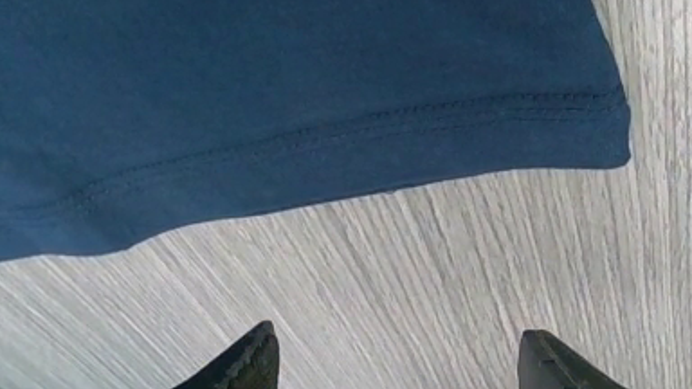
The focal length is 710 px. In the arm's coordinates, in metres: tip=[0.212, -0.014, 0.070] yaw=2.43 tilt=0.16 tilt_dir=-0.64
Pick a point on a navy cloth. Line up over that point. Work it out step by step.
Navy cloth: pixel (127, 27)
Spot straight below the gripper: (440, 145)
Offset right in the image ≈ -0.077 m
Offset up in the image ≈ 0.029 m
Image right, in the arm's axes = (cos(yaw), sin(yaw)) = (cos(2.43), sin(2.43)) = (-0.757, 0.653)
Image up, in the arm's axes = (-sin(yaw), cos(yaw)) = (-0.653, -0.757)
Move = offset right × image right + offset up × image up = -0.077 × (-0.757, 0.653) + 0.029 × (-0.653, -0.757) = (0.039, -0.072) m
New position = tip + move = (0.212, -0.014) + (0.039, -0.072) = (0.251, -0.086) m
Distance to move = √(0.039² + (-0.072)²) = 0.082 m
Lined up before the move (within 0.02 m)? 0.082 ≥ 0.02, so no
